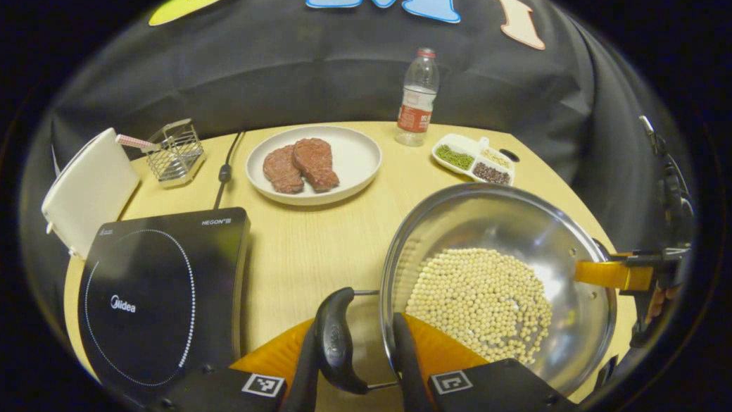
[request] what's the real distance the spot at x=471, y=156 to the steel pot located at x=502, y=223
(in inches)
[reply] 8.4
[request] Where along the depth axis is the steel pot located at x=502, y=223, counting from the camera (inches)?
[reply] 9.3
[request] please estimate depth for the spot at x=213, y=78
(in inches)
[reply] 13.5
[request] Which is farther out, the spot at x=462, y=298 or the spot at x=229, y=101?
[reply] spot at x=229, y=101
[request] distance from camera to the spot at x=383, y=98 (inches)?
[reply] 19.5
[request] How far is the spot at x=471, y=156 from me, looking through this camera (inches)?
[reply] 15.7
